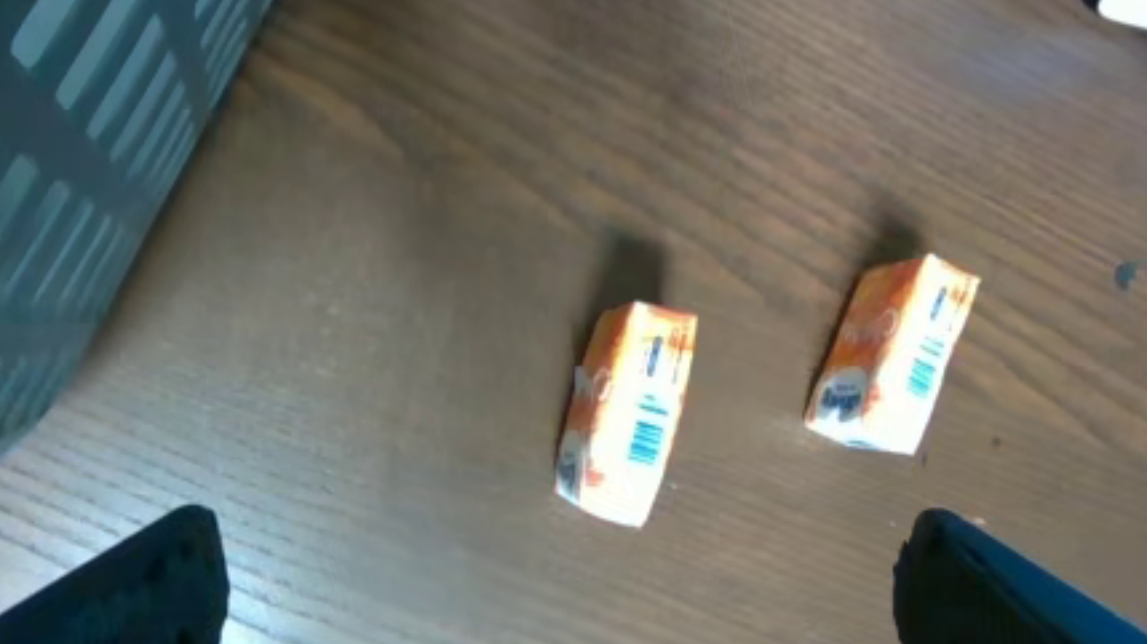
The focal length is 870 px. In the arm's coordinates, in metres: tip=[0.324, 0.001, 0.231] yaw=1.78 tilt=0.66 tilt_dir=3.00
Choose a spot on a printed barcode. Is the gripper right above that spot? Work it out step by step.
Printed barcode: pixel (926, 367)
Spot straight below the gripper: (380, 436)
Error right in the image ≈ 0.197 m
Error up in the image ≈ 0.029 m
Image right, in the arm's axes = (cos(yaw), sin(yaw)) = (cos(1.78), sin(1.78)) = (-0.208, 0.978)
Image up, in the arm's axes = (-sin(yaw), cos(yaw)) = (-0.978, -0.208)
Move = error right × image right + error up × image up = 0.197 × (-0.208, 0.978) + 0.029 × (-0.978, -0.208) = (-0.069, 0.187) m
New position = tip + move = (0.324, 0.001) + (-0.069, 0.187) = (0.255, 0.188) m
Distance to move = √((-0.069)² + 0.187²) = 0.199 m
Lined up (within 0.02 m)? 0.199 ≥ 0.02, so no
